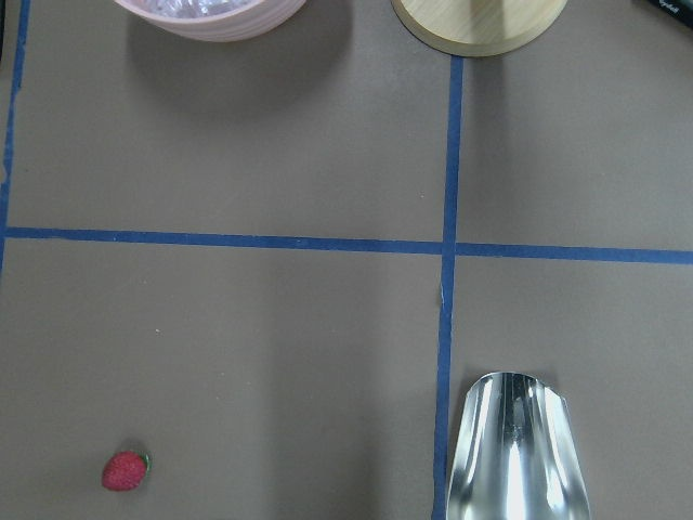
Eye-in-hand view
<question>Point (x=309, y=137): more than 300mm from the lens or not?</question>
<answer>Yes</answer>
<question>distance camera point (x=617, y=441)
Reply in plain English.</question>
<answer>374mm.</answer>
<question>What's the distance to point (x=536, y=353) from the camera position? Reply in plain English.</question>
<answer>Point (x=536, y=353) sits about 385mm away.</answer>
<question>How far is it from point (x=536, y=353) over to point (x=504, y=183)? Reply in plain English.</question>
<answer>Best guess: 135mm.</answer>
